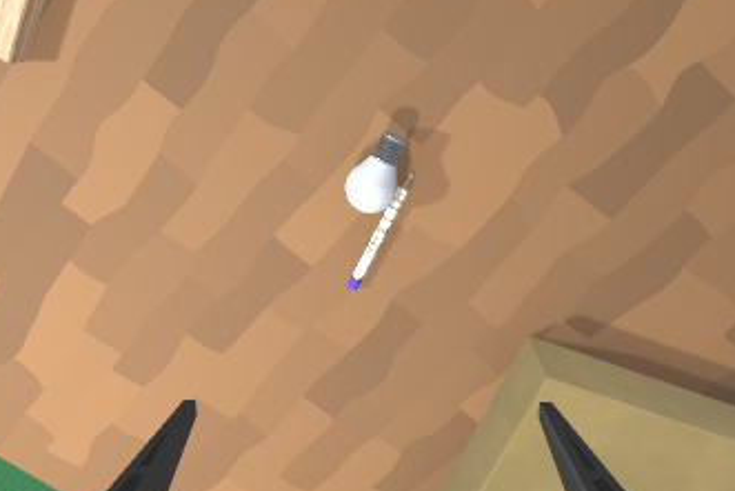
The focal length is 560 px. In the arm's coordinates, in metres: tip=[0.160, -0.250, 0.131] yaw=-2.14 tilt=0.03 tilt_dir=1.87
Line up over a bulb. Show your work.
Bulb: pixel (376, 176)
Spot straight below the gripper: (374, 180)
Offset right in the image ≈ 0.001 m
Offset up in the image ≈ 0.002 m
Image right, in the arm's axes = (cos(yaw), sin(yaw)) = (cos(-2.14), sin(-2.14)) = (-0.539, -0.842)
Image up, in the arm's axes = (-sin(yaw), cos(yaw)) = (0.842, -0.539)
Move = offset right × image right + offset up × image up = 0.001 × (-0.539, -0.842) + 0.002 × (0.842, -0.539) = (0.001, -0.002) m
Target = tip + move = (0.160, -0.250) + (0.001, -0.002) = (0.161, -0.252) m
Length of the move = √(0.001² + (-0.002)²) = 0.002 m
Lined up before moving (within 0.02 m)? 0.002 < 0.02, so yes
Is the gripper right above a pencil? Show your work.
Pencil: pixel (380, 234)
Spot straight below the gripper: (374, 180)
Offset right in the image ≈ 0.004 m
Offset up in the image ≈ -0.046 m
Image right, in the arm's axes = (cos(yaw), sin(yaw)) = (cos(-2.14), sin(-2.14)) = (-0.539, -0.842)
Image up, in the arm's axes = (-sin(yaw), cos(yaw)) = (0.842, -0.539)
Move = offset right × image right + offset up × image up = 0.004 × (-0.539, -0.842) + (-0.046) × (0.842, -0.539) = (-0.041, 0.021) m
Target = tip + move = (0.160, -0.250) + (-0.041, 0.021) = (0.119, -0.229) m
Length of the move = √((-0.041)² + 0.021²) = 0.046 m
Lined up (within 0.02 m)? 0.046 ≥ 0.02, so no
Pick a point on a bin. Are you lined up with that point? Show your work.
Bin: pixel (653, 461)
Spot straight below the gripper: (374, 180)
Offset right in the image ≈ 0.230 m
Offset up in the image ≈ -0.245 m
Image right, in the arm's axes = (cos(yaw), sin(yaw)) = (cos(-2.14), sin(-2.14)) = (-0.539, -0.842)
Image up, in the arm's axes = (-sin(yaw), cos(yaw)) = (0.842, -0.539)
Move = offset right × image right + offset up × image up = 0.230 × (-0.539, -0.842) + (-0.245) × (0.842, -0.539) = (-0.330, -0.062) m
Target = tip + move = (0.160, -0.250) + (-0.330, -0.062) = (-0.170, -0.312) m
Length of the move = √((-0.330)² + (-0.062)²) = 0.336 m
Lined up (within 0.02 m)? 0.336 ≥ 0.02, so no
